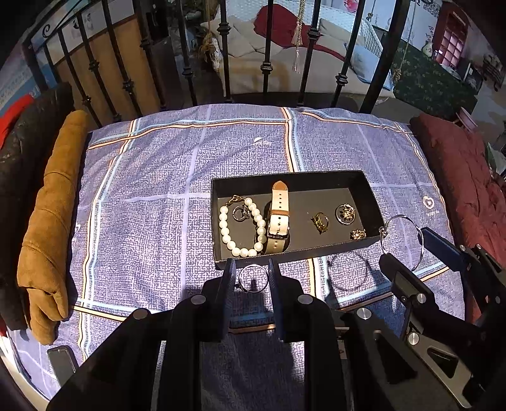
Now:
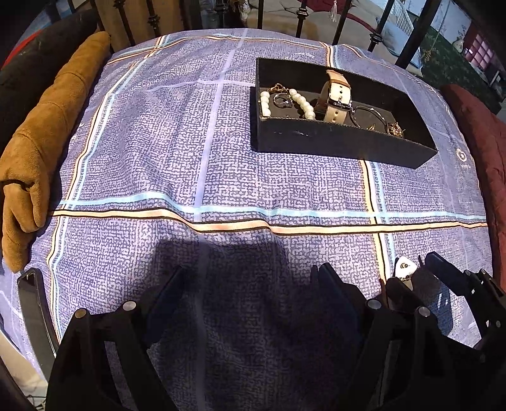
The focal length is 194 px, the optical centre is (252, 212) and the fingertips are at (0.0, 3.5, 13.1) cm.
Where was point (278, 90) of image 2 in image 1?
[236, 200]
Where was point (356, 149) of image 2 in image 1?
[302, 255]
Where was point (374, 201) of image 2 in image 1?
[318, 294]
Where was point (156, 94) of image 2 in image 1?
[135, 207]
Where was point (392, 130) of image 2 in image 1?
[346, 213]
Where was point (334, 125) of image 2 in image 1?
[274, 255]
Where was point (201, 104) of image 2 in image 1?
[173, 225]
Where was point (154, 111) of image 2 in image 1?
[137, 231]
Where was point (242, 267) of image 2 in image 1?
[217, 355]
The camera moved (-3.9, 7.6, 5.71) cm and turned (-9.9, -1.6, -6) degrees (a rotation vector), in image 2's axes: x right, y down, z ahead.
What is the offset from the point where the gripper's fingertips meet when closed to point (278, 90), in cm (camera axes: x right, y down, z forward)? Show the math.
Same point in image 1: (236, 200)
Lens distortion: too large to triangulate
Estimated depth ≈ 18.3 cm
Right of the camera ≈ 2.8 cm
Down from the camera ≈ -13.5 cm
Offset = (right, down, depth) − fingertips = (2.8, -13.5, 18.3) − (0.0, 3.5, 13.1) = (2.8, -17.0, 5.2) cm
Between the fingers? no
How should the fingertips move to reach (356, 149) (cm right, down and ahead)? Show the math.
Same point in image 1: (302, 255)
Lens distortion: too large to triangulate
Estimated depth ≈ 15.1 cm
Right of the camera ≈ 9.3 cm
Down from the camera ≈ -5.8 cm
Offset = (right, down, depth) − fingertips = (9.3, -5.8, 15.1) − (0.0, 3.5, 13.1) = (9.3, -9.3, 2.0) cm
Between the fingers? no
